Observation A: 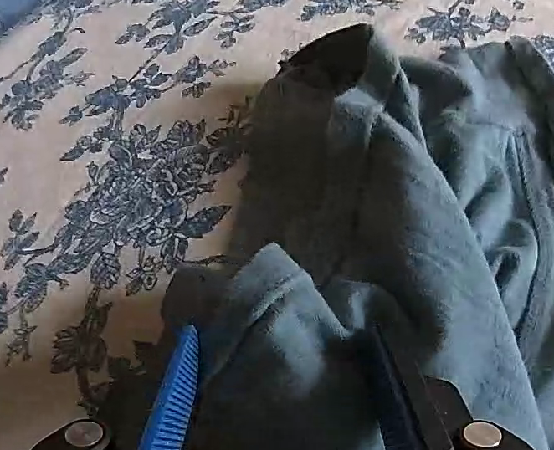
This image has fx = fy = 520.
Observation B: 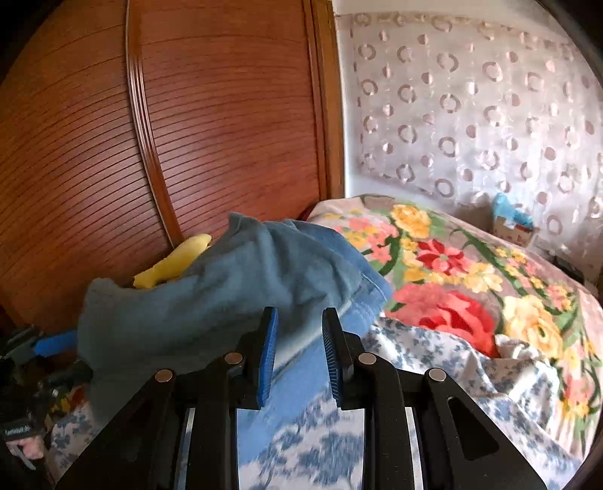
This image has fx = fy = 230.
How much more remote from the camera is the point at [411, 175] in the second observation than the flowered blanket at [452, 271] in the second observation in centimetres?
89.5
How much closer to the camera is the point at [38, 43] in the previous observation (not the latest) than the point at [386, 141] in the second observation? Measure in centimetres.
126.9
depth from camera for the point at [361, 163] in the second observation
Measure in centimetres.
180.3
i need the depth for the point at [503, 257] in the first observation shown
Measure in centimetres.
16.5
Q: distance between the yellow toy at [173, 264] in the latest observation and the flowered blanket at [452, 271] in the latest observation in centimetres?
77.3
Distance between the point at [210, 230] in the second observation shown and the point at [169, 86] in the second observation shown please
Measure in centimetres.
51.5
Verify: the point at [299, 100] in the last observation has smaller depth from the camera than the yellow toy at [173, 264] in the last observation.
Nope
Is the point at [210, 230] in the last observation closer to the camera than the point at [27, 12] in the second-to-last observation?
Nope
